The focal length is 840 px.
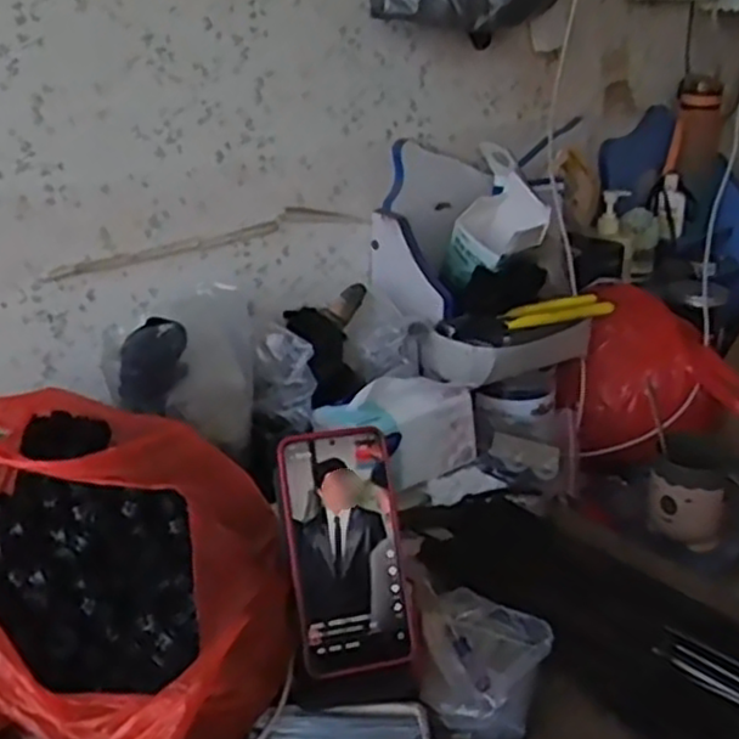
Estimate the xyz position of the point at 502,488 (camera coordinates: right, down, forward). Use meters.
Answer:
(0.140, 0.124, 0.881)

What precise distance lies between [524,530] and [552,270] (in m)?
0.41

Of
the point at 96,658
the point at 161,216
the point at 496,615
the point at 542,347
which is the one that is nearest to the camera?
the point at 96,658

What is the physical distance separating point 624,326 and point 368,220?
0.33 meters

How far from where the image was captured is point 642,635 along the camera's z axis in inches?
25.92

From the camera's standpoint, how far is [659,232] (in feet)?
4.32

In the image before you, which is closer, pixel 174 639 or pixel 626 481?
pixel 174 639

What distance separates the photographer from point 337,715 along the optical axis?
57.6 centimetres

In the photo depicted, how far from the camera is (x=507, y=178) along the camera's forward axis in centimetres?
105.3

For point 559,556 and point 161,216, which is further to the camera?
point 161,216

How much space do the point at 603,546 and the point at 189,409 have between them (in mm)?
405

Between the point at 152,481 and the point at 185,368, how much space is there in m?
0.19

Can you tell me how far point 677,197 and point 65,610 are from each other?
111.1 cm

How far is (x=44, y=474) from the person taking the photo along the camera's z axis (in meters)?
0.59

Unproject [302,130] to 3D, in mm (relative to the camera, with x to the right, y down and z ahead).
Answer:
(-73, -261, 918)

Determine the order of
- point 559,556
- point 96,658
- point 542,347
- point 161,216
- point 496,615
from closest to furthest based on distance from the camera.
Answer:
point 96,658
point 496,615
point 559,556
point 161,216
point 542,347

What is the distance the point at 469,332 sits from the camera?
959 millimetres

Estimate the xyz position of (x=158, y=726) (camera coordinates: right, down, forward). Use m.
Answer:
(-0.119, 0.202, 0.483)

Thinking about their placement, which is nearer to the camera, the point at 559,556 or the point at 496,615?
the point at 496,615

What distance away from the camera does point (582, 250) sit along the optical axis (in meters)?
1.09

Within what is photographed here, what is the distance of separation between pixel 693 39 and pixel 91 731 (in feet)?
4.26

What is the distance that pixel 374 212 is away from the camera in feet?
3.35

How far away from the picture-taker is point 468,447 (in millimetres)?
888
